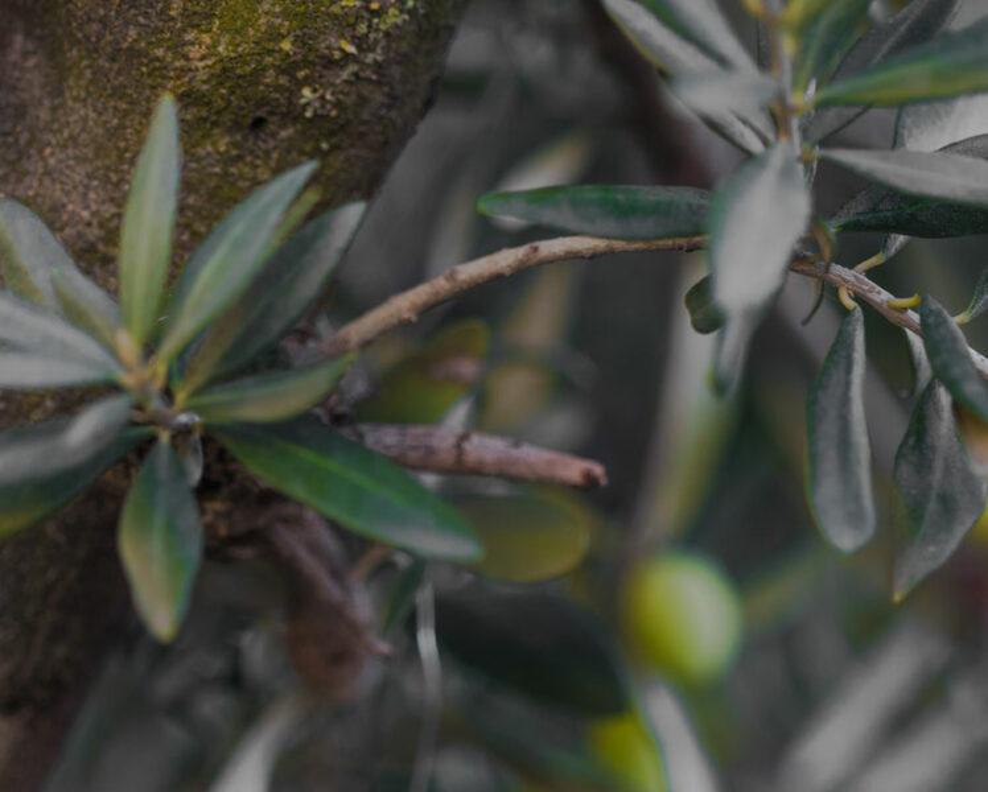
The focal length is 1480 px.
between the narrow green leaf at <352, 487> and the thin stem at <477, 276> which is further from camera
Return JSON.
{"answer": "thin stem"}
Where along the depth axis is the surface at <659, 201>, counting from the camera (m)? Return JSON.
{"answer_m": 0.236}
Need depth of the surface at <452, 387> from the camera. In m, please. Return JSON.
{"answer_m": 0.391}
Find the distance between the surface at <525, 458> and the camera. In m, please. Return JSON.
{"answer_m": 0.297}
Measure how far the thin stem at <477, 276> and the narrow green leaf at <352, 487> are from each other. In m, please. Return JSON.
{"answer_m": 0.056}
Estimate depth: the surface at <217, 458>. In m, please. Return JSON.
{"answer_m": 0.285}
